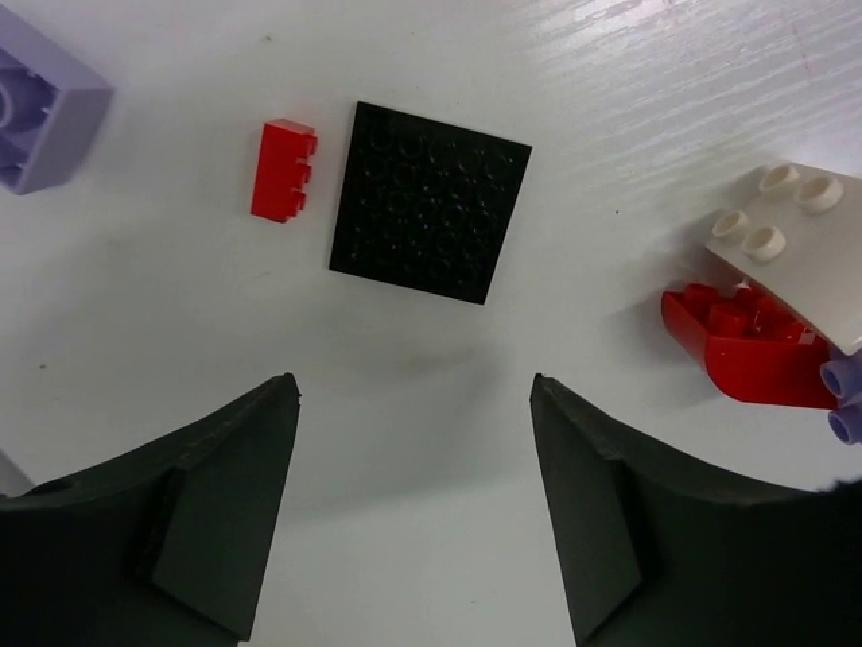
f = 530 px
**Question:** If the small red lego seen at x=288, y=142 stays put, which way does the black studded plate seen at x=428, y=192 go to reach it, right or left?
**Answer:** left

**Question:** Hey, if I nudge the gripper 2 cm forward, are the fingertips going to end up short of the small red lego seen at x=288, y=142? Answer yes or no.
**Answer:** Yes

